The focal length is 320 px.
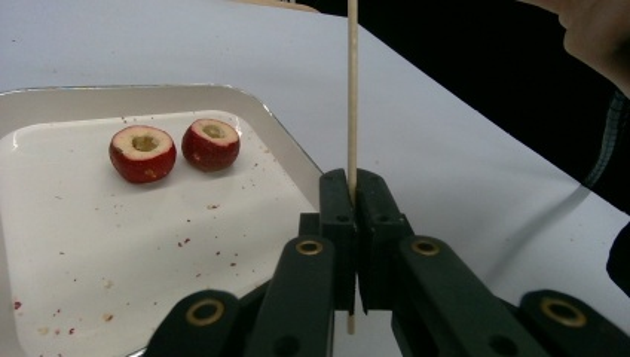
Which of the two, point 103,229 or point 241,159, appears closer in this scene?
point 103,229

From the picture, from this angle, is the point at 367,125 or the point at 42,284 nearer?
the point at 42,284

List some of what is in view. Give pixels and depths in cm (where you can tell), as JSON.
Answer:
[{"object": "shallow white tray", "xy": [89, 252], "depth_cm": 13.1}, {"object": "thin wooden skewer", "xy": [352, 89]}]

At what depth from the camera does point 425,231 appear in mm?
214

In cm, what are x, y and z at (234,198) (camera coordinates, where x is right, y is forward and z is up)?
(-4.4, 17.6, -1.1)

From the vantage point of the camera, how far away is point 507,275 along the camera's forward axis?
20.8 cm

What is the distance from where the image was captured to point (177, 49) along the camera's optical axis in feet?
0.92

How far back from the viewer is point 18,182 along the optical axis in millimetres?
143

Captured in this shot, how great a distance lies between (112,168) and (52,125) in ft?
0.15

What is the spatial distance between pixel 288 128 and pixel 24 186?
0.520 ft

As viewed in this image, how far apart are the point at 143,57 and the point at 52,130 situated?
4.30 inches

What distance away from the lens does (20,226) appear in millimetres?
130

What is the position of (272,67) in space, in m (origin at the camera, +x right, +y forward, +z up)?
(-0.042, 0.317, 0.109)

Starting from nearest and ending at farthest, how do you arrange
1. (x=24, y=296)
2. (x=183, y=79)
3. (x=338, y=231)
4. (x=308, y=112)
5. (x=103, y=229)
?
(x=338, y=231)
(x=24, y=296)
(x=103, y=229)
(x=183, y=79)
(x=308, y=112)

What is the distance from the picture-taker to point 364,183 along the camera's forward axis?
0.09 m

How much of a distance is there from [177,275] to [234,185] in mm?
62

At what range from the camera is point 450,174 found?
0.28 meters

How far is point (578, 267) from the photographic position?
241 mm
